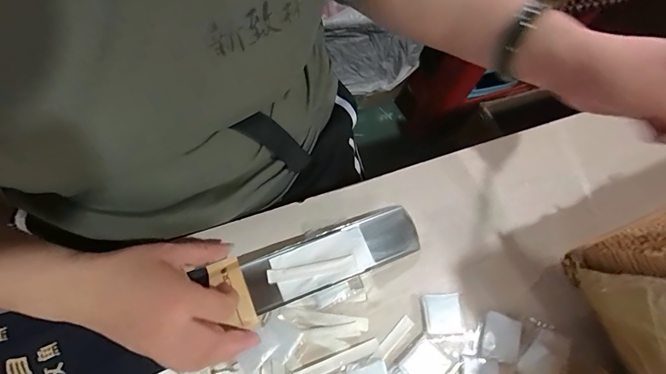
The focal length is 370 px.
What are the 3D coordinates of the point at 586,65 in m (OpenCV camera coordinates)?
(0.197, -0.094, 0.288)

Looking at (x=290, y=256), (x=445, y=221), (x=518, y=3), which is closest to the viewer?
(x=518, y=3)

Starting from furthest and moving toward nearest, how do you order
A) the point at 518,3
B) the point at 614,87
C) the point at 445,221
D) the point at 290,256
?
the point at 445,221
the point at 290,256
the point at 518,3
the point at 614,87

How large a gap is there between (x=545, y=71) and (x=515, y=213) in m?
0.18

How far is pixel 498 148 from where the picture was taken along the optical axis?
441mm

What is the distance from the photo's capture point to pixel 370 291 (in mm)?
397

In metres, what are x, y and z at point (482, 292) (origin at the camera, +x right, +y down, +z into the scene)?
(0.162, 0.115, 0.400)

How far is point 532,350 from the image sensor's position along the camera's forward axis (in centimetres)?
38.6

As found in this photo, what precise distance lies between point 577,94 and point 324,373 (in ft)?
1.12

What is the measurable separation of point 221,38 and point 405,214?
0.905ft

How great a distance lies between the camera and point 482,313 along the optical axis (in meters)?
0.40

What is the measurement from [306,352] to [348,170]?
22.1 centimetres

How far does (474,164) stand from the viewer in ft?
1.44

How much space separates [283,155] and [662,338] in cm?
36.2

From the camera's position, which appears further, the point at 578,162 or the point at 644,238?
the point at 578,162

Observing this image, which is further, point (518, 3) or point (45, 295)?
point (518, 3)

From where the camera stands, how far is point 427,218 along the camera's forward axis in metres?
0.42

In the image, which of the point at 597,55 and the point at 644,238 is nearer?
the point at 597,55

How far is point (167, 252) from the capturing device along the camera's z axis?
319 millimetres

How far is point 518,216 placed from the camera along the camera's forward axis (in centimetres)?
42.5

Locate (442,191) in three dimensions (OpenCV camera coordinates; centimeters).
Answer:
(12.7, 0.6, 42.9)

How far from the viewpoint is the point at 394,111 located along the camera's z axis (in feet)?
3.69

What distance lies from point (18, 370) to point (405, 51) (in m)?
0.83
